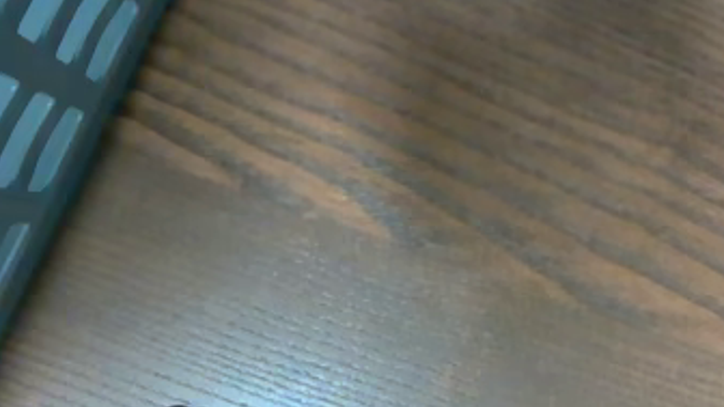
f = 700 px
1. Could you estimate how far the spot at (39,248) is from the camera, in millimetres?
Approximately 260 mm.
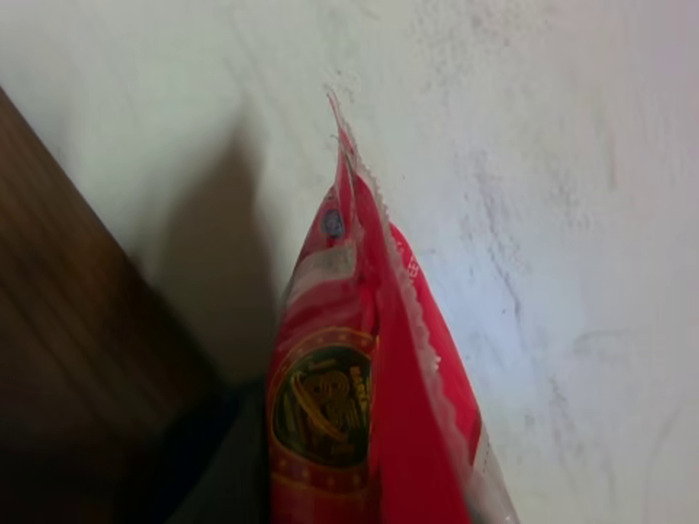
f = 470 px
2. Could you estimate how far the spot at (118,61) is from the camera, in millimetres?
Approximately 156 mm.
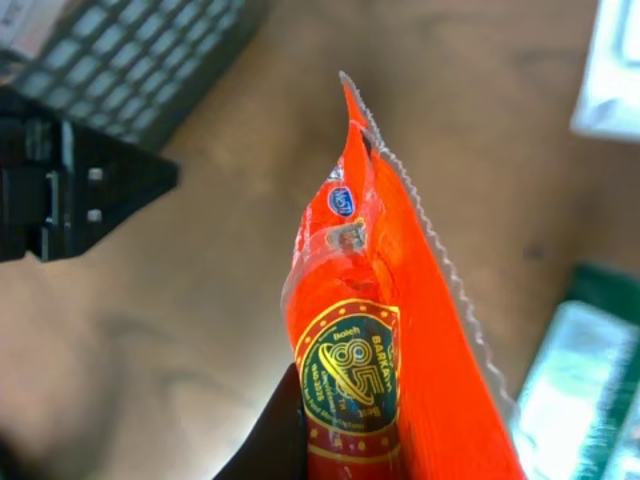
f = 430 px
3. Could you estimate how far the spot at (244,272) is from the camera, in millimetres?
Approximately 449 mm.
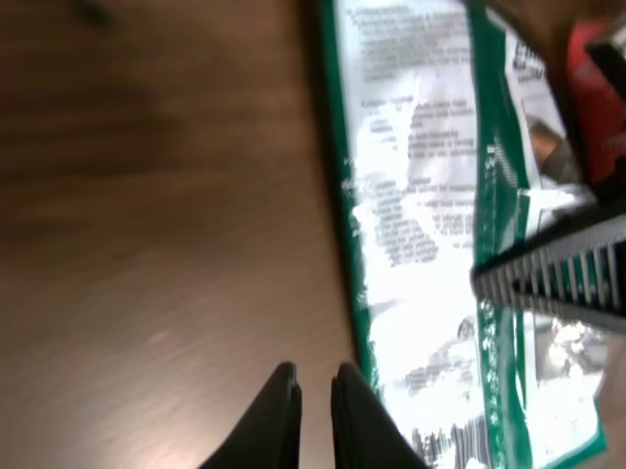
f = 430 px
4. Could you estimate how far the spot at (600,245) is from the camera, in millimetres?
Approximately 162 mm.
